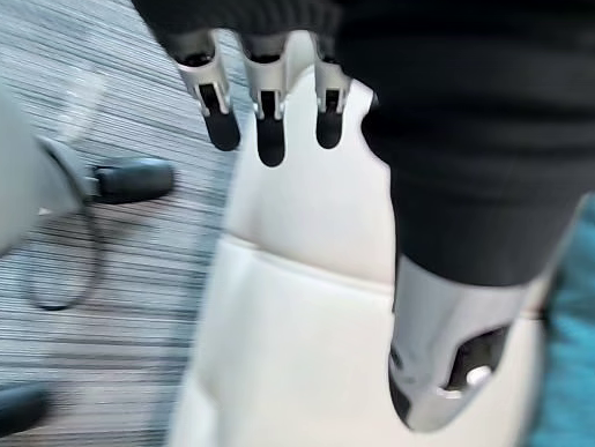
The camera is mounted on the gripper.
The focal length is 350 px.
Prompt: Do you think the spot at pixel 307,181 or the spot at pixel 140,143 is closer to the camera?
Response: the spot at pixel 307,181

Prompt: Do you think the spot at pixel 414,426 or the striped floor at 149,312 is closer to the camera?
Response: the spot at pixel 414,426

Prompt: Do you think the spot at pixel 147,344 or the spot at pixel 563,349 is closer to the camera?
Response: the spot at pixel 563,349

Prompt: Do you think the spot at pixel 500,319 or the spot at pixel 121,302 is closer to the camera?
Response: the spot at pixel 500,319

